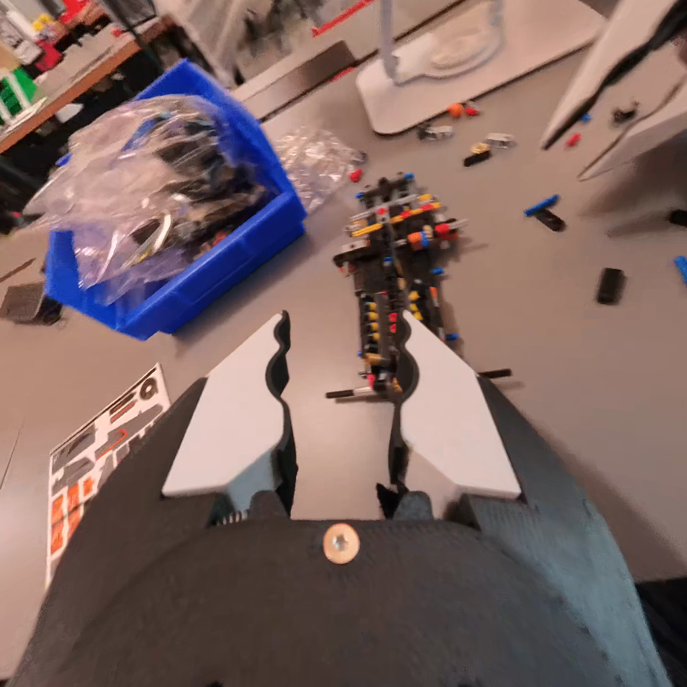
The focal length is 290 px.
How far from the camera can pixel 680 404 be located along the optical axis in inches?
5.80

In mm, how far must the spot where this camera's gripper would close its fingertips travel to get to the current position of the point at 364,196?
176

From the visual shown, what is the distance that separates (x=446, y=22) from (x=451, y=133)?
0.228m

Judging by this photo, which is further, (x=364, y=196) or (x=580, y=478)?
(x=364, y=196)

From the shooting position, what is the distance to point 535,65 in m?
0.277

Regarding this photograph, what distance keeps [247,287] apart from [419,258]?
0.577ft

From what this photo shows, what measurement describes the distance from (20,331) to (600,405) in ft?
2.304

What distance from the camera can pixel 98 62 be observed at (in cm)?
121.8

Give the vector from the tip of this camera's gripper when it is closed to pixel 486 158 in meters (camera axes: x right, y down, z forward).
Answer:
(0.127, -0.149, 0.105)

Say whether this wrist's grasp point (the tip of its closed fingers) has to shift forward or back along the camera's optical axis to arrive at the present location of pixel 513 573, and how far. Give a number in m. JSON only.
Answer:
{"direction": "back", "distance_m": 0.106}

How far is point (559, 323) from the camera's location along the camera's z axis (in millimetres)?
182

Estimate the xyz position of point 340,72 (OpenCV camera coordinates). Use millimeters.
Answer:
(-5, -401, 427)

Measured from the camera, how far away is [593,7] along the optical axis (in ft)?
0.944

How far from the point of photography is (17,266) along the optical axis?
0.569m

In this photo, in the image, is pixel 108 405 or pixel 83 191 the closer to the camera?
pixel 83 191

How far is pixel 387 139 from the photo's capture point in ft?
1.045

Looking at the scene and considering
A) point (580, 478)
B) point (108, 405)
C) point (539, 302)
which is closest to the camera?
point (580, 478)

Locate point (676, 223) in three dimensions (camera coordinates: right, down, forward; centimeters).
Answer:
(20.9, -7.5, 18.1)

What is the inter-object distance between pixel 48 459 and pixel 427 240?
0.426m

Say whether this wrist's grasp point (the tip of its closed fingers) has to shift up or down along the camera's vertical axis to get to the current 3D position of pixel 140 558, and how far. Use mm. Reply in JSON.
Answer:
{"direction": "down", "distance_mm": 53}

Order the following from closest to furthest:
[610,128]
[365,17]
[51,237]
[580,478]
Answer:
[580,478]
[610,128]
[51,237]
[365,17]

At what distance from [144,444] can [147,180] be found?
10.72 inches

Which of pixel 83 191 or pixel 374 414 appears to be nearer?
pixel 374 414

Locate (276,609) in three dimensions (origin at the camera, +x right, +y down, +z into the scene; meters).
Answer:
(-0.010, 0.039, 0.042)

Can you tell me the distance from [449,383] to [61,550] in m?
0.354

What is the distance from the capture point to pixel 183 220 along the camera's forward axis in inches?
10.34

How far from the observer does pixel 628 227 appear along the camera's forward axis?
191mm
